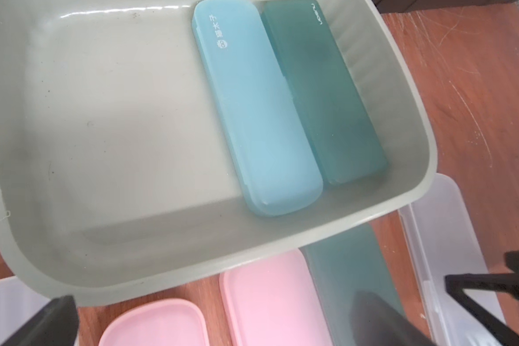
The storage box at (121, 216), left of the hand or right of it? left
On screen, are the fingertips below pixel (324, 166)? yes
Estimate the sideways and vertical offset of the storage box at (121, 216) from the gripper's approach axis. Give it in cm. 7.5 cm left and 7.0 cm down
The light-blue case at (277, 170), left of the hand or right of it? right
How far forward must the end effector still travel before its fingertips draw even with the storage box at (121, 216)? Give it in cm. approximately 11.8 cm
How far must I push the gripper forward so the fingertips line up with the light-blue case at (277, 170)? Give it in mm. approximately 160 mm
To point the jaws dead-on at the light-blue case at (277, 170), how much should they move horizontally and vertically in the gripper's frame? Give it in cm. 5.3 cm right and 5.8 cm down
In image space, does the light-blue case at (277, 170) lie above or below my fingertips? above
